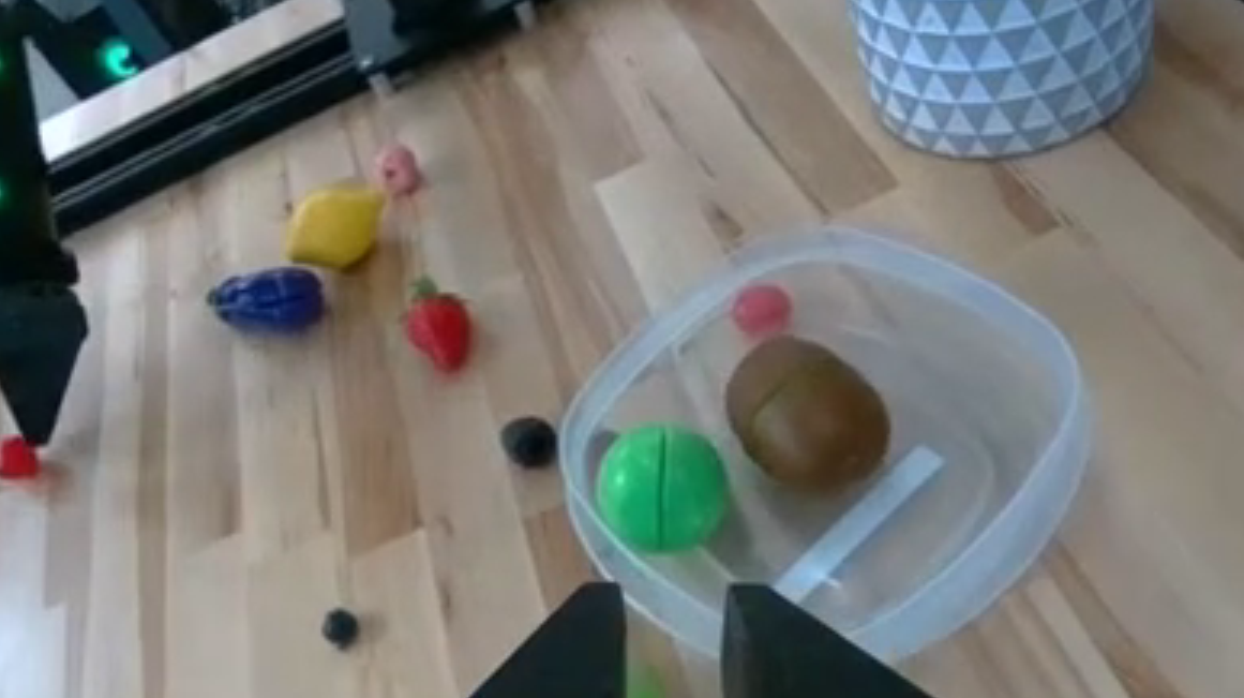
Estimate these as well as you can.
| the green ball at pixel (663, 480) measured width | 4.8 centimeters |
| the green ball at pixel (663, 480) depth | 37.6 centimeters |
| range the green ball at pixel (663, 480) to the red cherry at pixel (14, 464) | 39.6 centimeters |
